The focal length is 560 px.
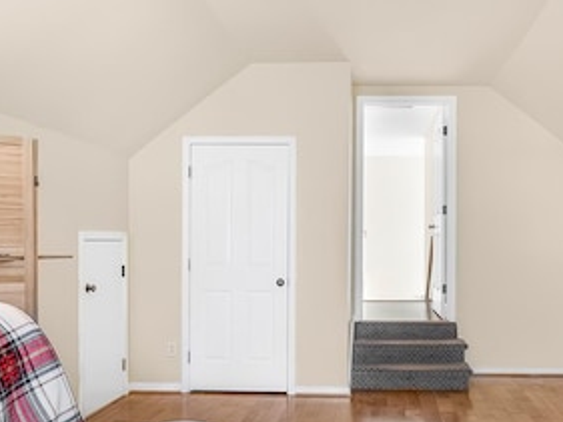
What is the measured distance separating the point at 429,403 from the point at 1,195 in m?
3.12

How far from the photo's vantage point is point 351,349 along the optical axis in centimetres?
458

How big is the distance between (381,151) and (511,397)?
4690mm

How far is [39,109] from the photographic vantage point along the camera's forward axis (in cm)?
355

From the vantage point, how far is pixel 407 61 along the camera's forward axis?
170 inches

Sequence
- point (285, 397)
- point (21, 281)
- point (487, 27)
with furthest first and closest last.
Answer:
1. point (285, 397)
2. point (487, 27)
3. point (21, 281)

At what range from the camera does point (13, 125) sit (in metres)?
3.48

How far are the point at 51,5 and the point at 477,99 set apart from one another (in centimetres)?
352

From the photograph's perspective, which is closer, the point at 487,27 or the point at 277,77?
the point at 487,27

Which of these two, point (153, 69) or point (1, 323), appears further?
point (153, 69)

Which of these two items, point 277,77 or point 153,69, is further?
point 277,77

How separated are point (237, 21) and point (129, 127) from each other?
1.18 m

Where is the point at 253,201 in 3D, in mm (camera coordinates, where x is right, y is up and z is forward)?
(-188, 66, 4537)

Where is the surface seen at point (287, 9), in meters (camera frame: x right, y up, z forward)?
(0.07, 1.21, 3.50)

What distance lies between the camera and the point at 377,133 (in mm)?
7020

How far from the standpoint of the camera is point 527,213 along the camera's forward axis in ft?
15.6

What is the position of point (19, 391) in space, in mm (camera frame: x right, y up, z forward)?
(-774, -553, 1798)

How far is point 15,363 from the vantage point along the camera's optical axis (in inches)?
71.9

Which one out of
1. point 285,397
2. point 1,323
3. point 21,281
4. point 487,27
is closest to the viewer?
point 1,323

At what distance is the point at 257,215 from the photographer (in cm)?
452

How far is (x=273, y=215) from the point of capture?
450 centimetres

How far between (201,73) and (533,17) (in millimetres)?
2296

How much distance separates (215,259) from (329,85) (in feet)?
5.42
